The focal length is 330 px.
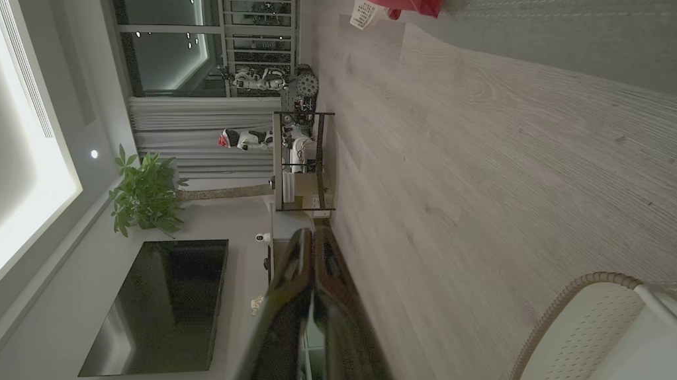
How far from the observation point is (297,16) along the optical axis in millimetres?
3761

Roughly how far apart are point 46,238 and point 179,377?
2037 millimetres

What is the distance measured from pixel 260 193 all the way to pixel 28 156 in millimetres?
2205

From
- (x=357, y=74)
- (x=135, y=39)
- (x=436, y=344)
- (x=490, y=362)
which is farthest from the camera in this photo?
(x=135, y=39)

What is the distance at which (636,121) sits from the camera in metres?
0.479

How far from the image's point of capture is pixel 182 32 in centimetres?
374.1

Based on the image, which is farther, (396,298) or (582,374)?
(396,298)

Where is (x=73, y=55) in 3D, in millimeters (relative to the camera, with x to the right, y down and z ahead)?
(-2902, -1482, 3319)

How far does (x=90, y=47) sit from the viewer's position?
3400 mm

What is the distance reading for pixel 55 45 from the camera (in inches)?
121.50

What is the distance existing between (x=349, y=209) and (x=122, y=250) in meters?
2.279

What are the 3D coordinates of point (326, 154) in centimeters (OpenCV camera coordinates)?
(-11.0, -32.2, 300.7)

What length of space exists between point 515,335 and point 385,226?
82.3cm

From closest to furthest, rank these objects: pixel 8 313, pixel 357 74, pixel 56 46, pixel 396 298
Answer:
pixel 396 298 < pixel 357 74 < pixel 8 313 < pixel 56 46

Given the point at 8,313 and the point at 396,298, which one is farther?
the point at 8,313

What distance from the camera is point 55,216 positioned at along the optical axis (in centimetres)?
296.2

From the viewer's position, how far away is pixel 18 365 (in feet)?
6.686

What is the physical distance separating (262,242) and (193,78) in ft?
7.934

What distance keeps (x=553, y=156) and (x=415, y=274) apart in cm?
72.2

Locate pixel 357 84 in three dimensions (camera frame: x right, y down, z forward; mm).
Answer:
(105, -608, 1909)

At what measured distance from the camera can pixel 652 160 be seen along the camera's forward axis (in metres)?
0.463

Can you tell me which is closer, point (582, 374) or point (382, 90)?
point (582, 374)

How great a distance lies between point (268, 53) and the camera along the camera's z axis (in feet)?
12.941
